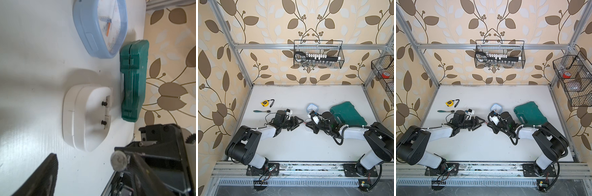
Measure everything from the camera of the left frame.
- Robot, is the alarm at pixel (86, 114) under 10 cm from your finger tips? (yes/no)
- Yes
